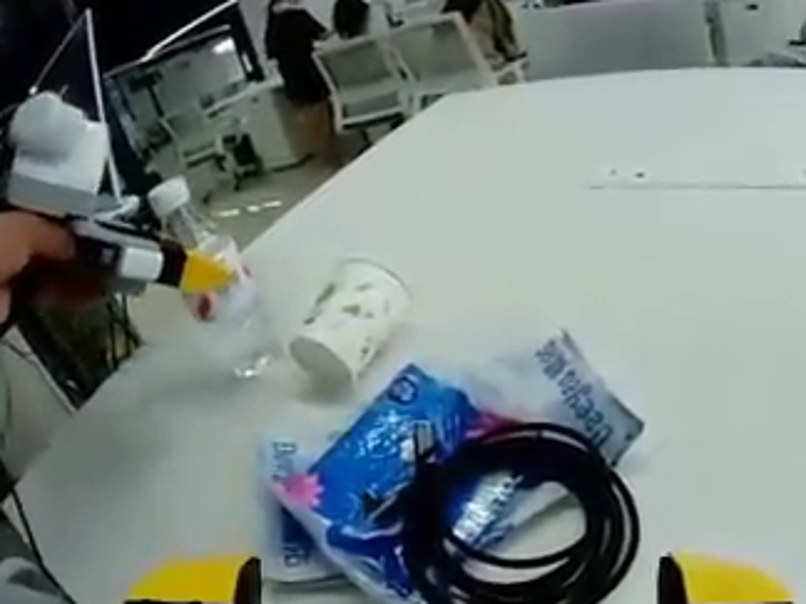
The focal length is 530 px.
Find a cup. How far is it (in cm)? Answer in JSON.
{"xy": [361, 304], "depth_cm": 37.5}
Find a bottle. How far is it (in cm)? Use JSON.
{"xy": [235, 311], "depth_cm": 38.9}
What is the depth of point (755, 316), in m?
0.320
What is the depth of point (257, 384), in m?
0.422
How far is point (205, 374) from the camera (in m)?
0.461
